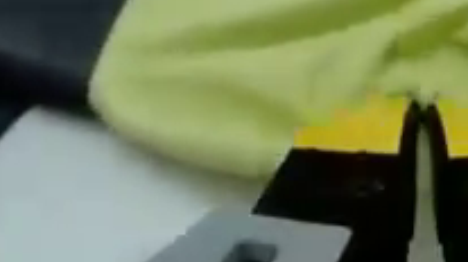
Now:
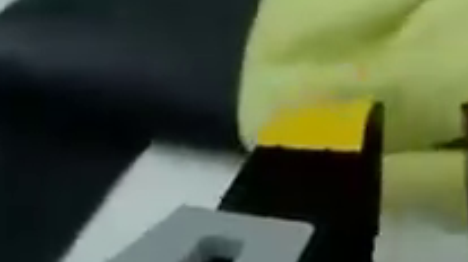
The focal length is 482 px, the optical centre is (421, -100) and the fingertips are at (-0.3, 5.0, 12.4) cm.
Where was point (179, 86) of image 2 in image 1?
[55, 72]
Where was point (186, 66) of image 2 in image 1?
[61, 60]
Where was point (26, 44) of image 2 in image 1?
out of view
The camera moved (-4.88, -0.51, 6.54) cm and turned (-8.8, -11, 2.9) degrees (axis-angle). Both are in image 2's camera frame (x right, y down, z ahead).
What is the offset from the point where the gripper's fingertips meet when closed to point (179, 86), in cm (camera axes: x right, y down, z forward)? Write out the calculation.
In image 1: (55, 72)
Lens distortion: too large to triangulate
Depth by eye ~ 14.1 cm
Right of the camera ~ -8.3 cm
Down from the camera ~ 6.4 cm
From the fingertips = (right, down, depth) - fingertips = (-8.3, 6.4, 14.1) - (-0.3, 5.0, 12.4) = (-8.0, 1.4, 1.7) cm
Would closing now pinch that exact spot? no
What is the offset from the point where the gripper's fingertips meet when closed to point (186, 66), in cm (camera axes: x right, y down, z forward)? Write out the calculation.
In image 1: (61, 60)
Lens distortion: too large to triangulate
Depth by eye ~ 14.9 cm
Right of the camera ~ -8.4 cm
Down from the camera ~ 5.9 cm
From the fingertips = (right, down, depth) - fingertips = (-8.4, 5.9, 14.9) - (-0.3, 5.0, 12.4) = (-8.1, 0.9, 2.5) cm
Would closing now pinch that exact spot? no
